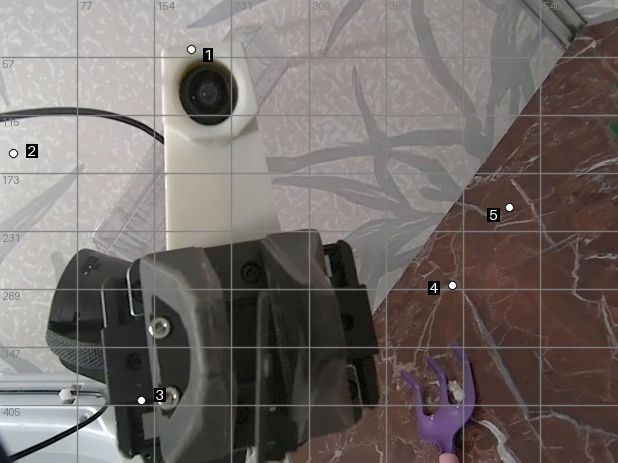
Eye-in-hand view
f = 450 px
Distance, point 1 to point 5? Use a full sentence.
A string stretched from point 1 to point 5 would measure 20.5 inches.
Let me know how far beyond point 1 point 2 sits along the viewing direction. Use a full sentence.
Depth-wise, point 2 exceeds point 1 by 17.6 inches.
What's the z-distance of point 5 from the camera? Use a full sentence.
The z-distance from the camera to point 5 is 23.5 inches.
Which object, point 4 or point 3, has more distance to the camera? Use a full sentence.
When point 4 and point 3 are compared by camera distance, the farther is point 4.
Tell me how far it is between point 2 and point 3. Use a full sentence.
The segment joining point 2 and point 3 has a length of 23.7 inches.
